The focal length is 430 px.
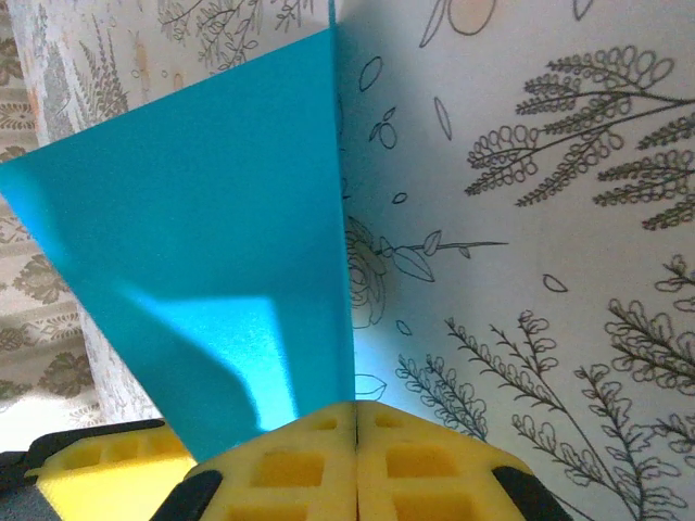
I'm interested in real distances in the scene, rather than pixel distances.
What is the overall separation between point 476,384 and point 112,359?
0.42 metres

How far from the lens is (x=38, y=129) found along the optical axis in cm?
47.7

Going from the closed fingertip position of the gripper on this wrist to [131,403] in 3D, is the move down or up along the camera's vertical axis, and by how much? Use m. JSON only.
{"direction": "down", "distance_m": 0.095}

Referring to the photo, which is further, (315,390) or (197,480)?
(315,390)

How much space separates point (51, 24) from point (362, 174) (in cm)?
35.3

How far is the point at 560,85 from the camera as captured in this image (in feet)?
0.21

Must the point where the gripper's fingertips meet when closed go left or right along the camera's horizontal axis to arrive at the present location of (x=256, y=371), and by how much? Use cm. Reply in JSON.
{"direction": "left", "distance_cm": 2.7}

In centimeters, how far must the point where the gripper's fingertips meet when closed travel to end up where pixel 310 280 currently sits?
3.4

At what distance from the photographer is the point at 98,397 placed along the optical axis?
1.832 ft

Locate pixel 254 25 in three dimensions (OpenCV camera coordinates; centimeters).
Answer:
(-2.7, -6.7, 12.0)

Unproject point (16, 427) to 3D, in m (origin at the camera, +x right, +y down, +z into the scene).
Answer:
(-0.447, 0.224, 0.562)

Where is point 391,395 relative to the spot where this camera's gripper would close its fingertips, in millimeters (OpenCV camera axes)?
(9, -1, 14)

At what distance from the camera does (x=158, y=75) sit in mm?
180

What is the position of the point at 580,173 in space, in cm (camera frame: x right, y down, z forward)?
(3.5, -1.3, 6.4)

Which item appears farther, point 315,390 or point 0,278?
point 0,278

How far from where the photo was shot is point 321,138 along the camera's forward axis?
0.313 feet

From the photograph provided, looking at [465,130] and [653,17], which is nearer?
[653,17]

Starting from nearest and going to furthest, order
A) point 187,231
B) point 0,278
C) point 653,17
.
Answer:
point 653,17 → point 187,231 → point 0,278

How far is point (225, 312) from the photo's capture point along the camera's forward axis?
4.31 inches

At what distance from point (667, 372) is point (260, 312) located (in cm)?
8.4

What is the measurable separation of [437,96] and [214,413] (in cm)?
10.5

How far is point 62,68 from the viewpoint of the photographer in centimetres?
32.1

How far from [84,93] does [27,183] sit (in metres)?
0.23

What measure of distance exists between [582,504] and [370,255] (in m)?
0.06

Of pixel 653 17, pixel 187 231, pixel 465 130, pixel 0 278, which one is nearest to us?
pixel 653 17

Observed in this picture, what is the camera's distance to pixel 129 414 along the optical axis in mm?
402

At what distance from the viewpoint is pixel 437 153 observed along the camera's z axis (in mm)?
82
